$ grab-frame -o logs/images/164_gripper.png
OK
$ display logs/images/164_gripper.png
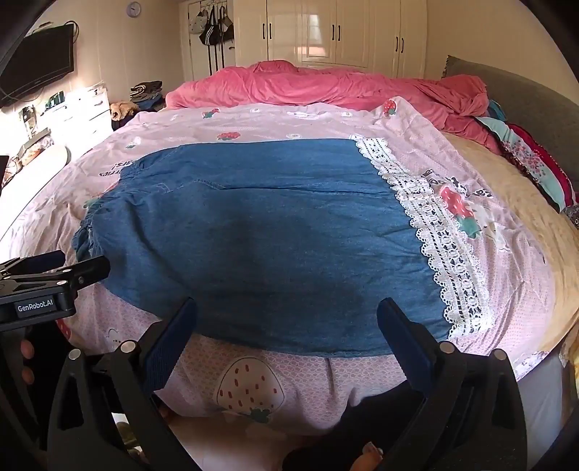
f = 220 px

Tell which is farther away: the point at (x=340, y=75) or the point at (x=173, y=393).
the point at (x=340, y=75)
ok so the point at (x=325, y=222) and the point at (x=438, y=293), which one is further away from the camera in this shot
the point at (x=325, y=222)
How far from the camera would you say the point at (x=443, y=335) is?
5.5 inches
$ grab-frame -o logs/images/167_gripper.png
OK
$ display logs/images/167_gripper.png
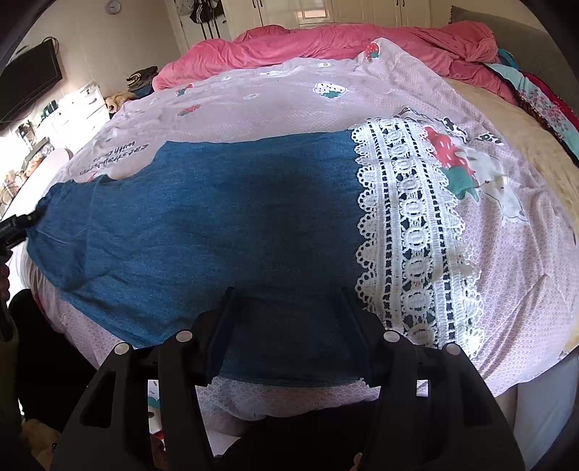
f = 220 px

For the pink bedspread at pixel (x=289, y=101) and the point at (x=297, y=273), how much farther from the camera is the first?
7.6 inches
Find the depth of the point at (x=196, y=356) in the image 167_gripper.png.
2.6 inches
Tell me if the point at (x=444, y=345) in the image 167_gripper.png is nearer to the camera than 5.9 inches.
yes
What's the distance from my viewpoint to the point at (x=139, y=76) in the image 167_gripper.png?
56.3 inches
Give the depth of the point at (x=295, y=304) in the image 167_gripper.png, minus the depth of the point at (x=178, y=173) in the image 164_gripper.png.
-7.7 inches
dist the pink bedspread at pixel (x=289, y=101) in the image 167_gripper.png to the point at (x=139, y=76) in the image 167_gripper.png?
93.7 inches
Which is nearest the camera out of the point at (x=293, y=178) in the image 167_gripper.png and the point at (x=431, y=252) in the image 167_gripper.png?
the point at (x=431, y=252) in the image 167_gripper.png
